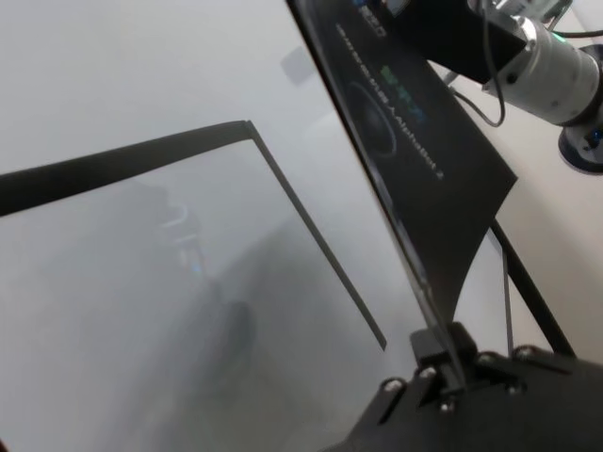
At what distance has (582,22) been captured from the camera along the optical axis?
49.89 inches

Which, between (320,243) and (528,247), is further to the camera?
(528,247)

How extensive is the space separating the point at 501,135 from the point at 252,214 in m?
1.136

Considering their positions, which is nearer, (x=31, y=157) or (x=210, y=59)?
(x=31, y=157)

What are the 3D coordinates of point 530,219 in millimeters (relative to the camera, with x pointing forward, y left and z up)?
(1343, -524, 40)

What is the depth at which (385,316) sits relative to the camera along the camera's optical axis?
18.91 inches

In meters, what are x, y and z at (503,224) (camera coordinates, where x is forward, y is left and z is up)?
(1.366, -0.468, 0.029)

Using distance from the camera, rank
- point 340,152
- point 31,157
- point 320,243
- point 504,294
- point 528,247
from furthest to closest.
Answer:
point 528,247
point 504,294
point 340,152
point 320,243
point 31,157

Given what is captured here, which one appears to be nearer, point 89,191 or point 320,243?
point 89,191

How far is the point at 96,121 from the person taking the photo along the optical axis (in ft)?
0.894

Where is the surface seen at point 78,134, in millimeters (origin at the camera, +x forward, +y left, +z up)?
(258, 104, 46)

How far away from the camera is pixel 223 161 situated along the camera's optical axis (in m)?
0.361

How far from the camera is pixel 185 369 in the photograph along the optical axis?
248 millimetres

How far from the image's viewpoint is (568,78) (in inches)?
18.71

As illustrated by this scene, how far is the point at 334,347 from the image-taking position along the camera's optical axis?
0.374 metres

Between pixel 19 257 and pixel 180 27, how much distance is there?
237mm

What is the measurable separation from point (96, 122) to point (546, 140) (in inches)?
48.77

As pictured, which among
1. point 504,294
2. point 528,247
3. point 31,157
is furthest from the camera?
point 528,247

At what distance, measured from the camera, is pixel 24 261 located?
0.672 ft

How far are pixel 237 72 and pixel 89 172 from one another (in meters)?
0.216

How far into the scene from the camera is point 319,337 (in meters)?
0.364

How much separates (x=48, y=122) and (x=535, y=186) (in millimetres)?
1263

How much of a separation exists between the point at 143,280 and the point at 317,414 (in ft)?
0.435
